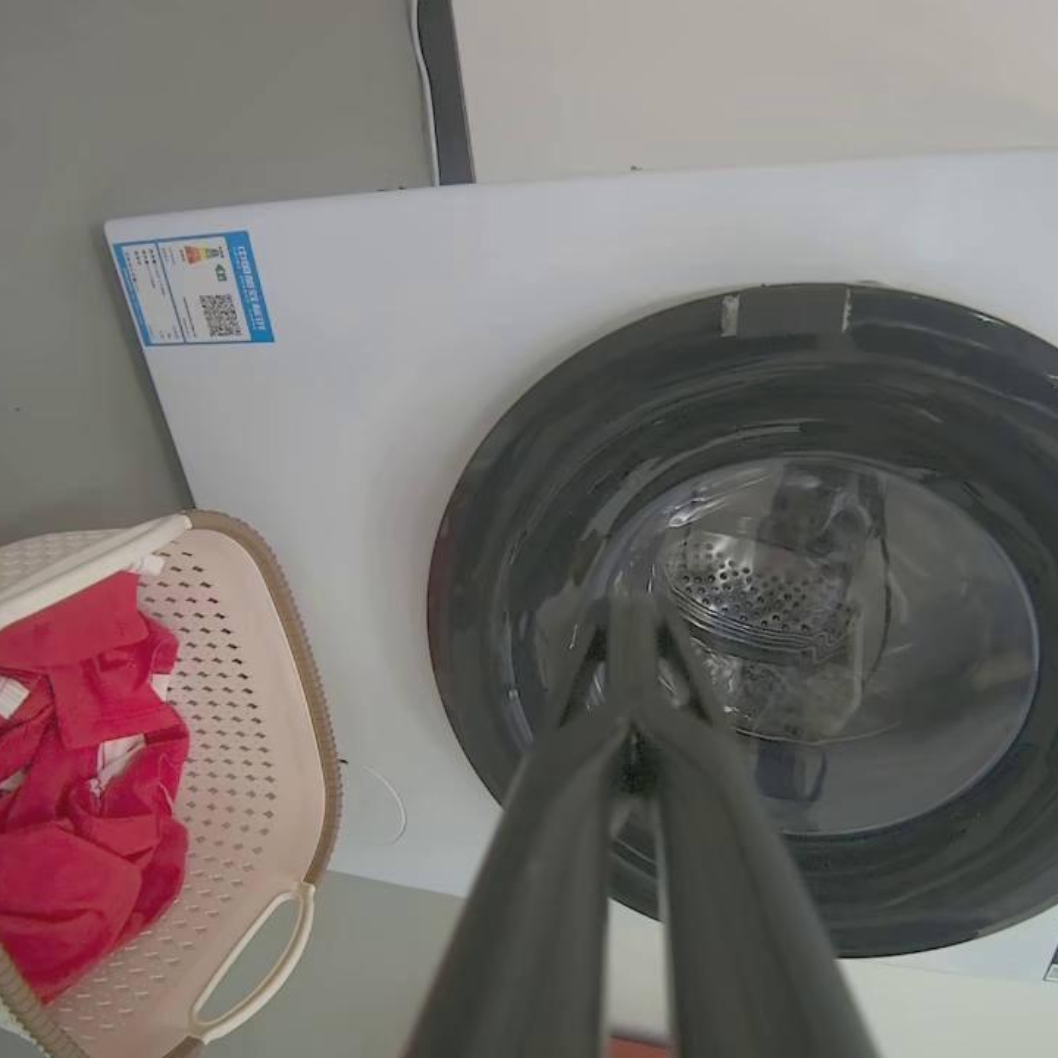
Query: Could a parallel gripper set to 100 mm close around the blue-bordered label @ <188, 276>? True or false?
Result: true
